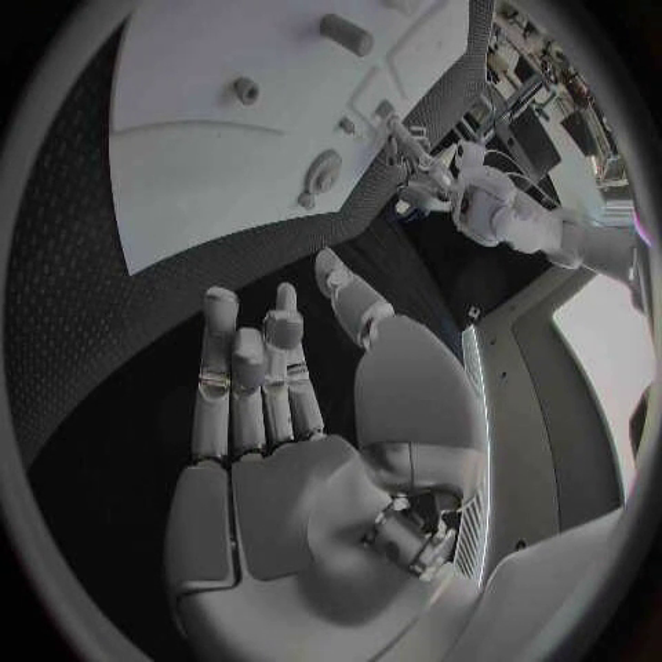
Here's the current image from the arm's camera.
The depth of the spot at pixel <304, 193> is 0.244 m.
